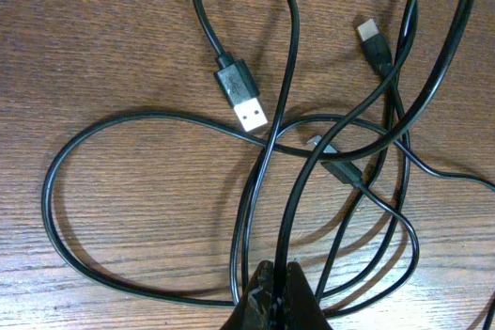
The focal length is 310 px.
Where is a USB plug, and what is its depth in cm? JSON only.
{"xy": [234, 76], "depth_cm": 13.5}
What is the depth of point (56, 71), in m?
0.127
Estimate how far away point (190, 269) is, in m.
0.154
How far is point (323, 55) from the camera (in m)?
0.146
